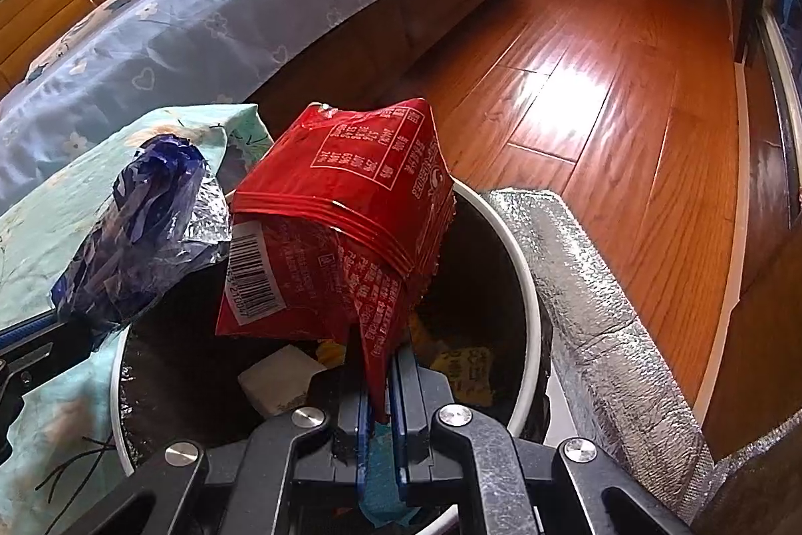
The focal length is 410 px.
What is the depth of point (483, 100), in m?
0.94
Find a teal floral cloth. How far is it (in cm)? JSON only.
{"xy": [63, 466], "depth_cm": 12.6}
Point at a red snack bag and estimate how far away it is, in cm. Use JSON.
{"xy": [340, 219], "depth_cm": 9.0}
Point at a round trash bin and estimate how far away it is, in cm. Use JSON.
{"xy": [173, 384], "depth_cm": 19.5}
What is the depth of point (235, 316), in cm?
11.4
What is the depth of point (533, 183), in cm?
74.8
